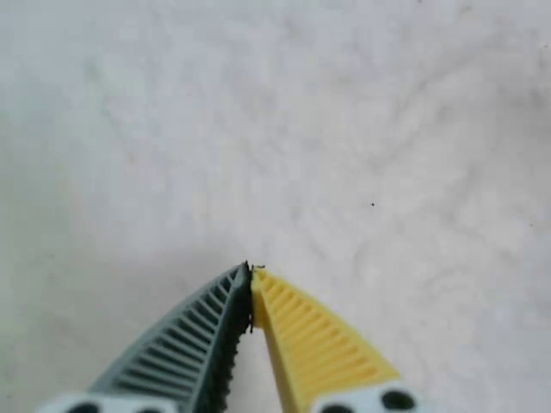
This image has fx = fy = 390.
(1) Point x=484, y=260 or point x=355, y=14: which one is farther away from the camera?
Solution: Point x=355, y=14
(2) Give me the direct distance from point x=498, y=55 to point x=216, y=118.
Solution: 12 cm
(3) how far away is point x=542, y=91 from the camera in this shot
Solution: 15 cm
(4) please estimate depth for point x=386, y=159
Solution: 15 cm
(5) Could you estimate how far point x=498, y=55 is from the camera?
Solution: 16 cm
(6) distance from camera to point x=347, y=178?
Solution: 15 cm
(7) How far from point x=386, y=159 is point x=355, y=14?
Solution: 7 cm
